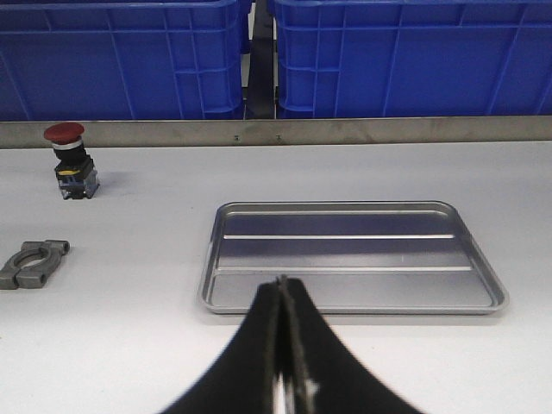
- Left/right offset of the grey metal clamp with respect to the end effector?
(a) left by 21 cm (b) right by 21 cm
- a
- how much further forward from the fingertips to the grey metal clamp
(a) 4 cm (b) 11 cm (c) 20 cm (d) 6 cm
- c
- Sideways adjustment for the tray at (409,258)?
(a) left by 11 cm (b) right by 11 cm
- b
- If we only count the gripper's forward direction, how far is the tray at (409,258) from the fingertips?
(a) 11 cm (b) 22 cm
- b
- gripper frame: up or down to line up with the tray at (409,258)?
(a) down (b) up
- a
